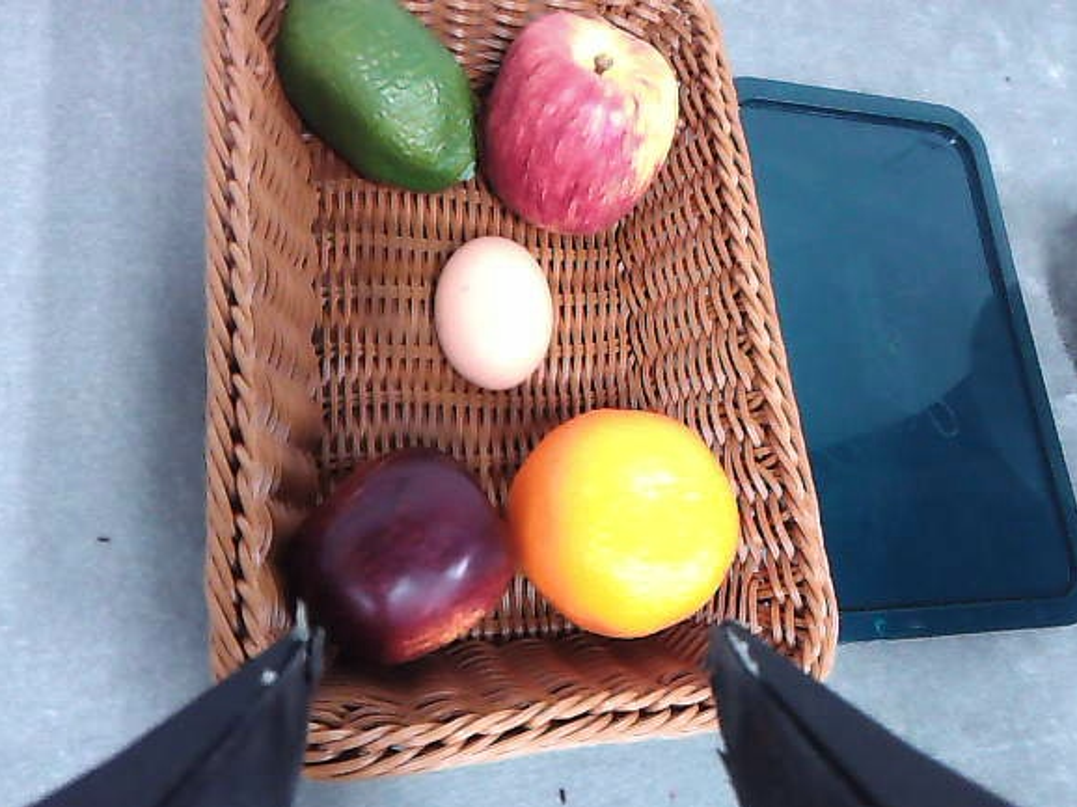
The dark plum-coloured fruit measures 6.2 centimeters across.
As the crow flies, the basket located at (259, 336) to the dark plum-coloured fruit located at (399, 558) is 8.2 centimeters.
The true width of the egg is 4.3 centimeters.
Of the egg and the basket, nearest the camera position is the basket.
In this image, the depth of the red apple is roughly 29.5 centimeters.
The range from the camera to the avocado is 29.6 centimeters.
